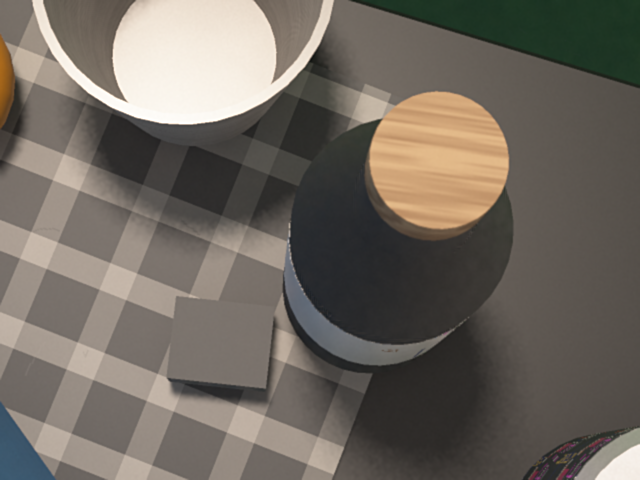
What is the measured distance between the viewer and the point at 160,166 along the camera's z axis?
60.2cm

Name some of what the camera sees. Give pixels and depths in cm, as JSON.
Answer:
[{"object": "bottle", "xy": [398, 233], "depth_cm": 39.0}]

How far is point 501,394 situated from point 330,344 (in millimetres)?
91

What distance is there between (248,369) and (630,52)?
1.772ft

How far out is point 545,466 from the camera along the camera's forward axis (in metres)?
0.558

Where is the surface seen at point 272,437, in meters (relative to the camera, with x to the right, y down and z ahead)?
(-0.016, 0.068, 0.589)

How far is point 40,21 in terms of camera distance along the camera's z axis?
0.506 metres

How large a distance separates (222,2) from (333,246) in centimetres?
19.4

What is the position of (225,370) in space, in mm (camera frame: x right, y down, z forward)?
(-31, 43, 572)

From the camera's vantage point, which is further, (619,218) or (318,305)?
(619,218)

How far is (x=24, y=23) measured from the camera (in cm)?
60.7

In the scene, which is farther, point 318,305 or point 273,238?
point 273,238

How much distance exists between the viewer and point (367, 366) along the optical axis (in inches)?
22.17

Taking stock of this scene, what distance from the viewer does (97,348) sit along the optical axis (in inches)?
23.29

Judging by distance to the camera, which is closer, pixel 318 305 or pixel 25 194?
pixel 318 305

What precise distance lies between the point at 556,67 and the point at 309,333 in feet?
0.469

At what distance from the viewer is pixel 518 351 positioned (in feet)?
1.967

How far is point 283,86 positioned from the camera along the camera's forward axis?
50.6 centimetres
